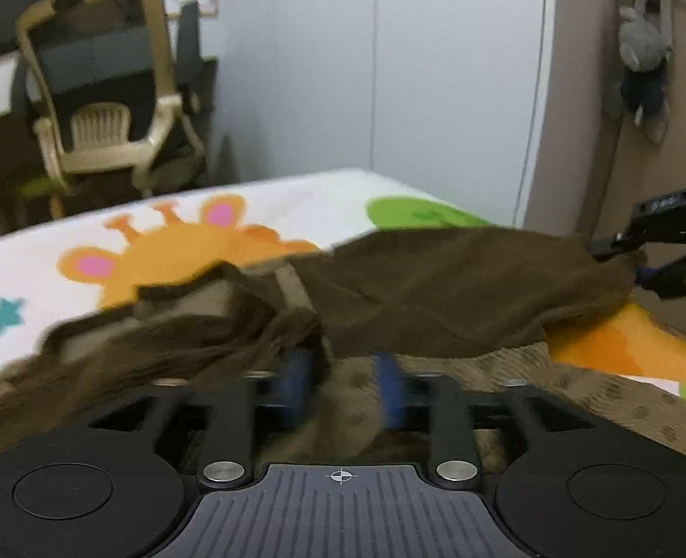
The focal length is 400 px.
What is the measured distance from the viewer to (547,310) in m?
0.212

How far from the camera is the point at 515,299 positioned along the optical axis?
0.224 m

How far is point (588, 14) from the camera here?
53.2cm

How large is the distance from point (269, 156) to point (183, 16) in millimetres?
537

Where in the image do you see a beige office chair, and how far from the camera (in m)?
(101, 85), 0.873 m

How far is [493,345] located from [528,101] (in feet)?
1.750

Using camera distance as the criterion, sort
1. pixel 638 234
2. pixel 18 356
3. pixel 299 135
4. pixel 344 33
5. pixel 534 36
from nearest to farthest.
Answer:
pixel 18 356, pixel 638 234, pixel 534 36, pixel 344 33, pixel 299 135

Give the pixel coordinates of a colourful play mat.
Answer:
(47, 249)

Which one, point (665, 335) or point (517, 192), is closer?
point (665, 335)

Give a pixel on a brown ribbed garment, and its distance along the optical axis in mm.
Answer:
[445,293], 233 mm

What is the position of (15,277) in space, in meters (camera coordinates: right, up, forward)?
(-0.282, -0.003, 0.254)

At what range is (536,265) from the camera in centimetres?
26.0

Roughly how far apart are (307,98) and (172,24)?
1.417ft

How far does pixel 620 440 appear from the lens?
0.059 m

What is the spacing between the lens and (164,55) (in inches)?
30.35

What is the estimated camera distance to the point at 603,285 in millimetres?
235

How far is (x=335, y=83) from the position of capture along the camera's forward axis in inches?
33.91

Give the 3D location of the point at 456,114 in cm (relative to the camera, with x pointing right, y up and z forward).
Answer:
(21.1, 30.2, 66.7)

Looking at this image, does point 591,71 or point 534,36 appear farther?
point 591,71

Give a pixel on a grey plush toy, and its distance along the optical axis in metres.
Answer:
[646, 54], 0.563 metres

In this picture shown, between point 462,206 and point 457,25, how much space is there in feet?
1.154
